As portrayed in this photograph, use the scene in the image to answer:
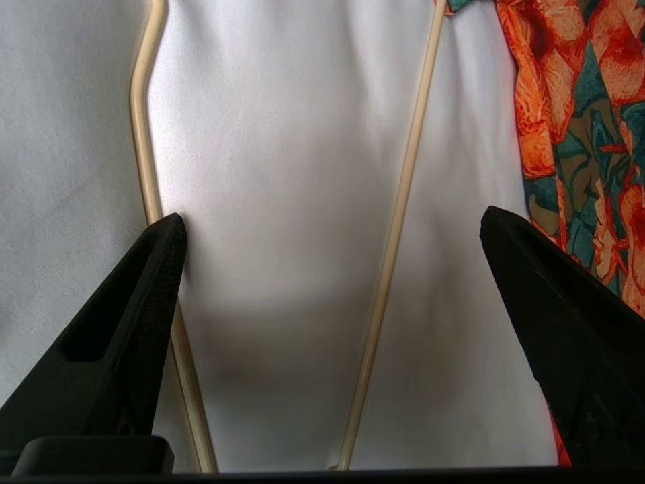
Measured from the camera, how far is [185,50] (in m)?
0.111

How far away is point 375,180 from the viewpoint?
16.1 centimetres

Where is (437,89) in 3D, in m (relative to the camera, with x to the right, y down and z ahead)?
(0.049, -0.066, 0.193)

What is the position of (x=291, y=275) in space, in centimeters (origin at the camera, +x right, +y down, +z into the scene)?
(-1.0, 1.0, 13.1)

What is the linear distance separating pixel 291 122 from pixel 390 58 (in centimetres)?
6.3

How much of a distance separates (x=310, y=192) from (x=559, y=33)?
20.3 cm

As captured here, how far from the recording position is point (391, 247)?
165 millimetres

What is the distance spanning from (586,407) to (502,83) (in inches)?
7.17

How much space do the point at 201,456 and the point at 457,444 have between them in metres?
0.117

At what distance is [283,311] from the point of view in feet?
0.424

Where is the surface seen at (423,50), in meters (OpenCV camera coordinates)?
(0.042, -0.081, 0.188)

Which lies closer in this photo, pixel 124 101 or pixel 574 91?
pixel 124 101

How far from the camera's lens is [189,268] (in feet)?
0.370

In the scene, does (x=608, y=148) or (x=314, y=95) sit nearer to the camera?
(x=314, y=95)

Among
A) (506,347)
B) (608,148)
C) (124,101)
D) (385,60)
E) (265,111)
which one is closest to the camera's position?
(124,101)

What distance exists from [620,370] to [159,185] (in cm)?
10.5

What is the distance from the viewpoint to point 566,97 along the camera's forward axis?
0.263 metres

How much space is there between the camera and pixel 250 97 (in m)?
0.125

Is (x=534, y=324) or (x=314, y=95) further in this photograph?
(x=314, y=95)

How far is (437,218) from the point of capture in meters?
0.187

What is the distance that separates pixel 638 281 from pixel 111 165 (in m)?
0.387

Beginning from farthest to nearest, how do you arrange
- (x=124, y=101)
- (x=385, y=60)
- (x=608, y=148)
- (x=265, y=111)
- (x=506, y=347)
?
(x=608, y=148) → (x=506, y=347) → (x=385, y=60) → (x=265, y=111) → (x=124, y=101)

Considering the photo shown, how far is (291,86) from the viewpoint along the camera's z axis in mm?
136
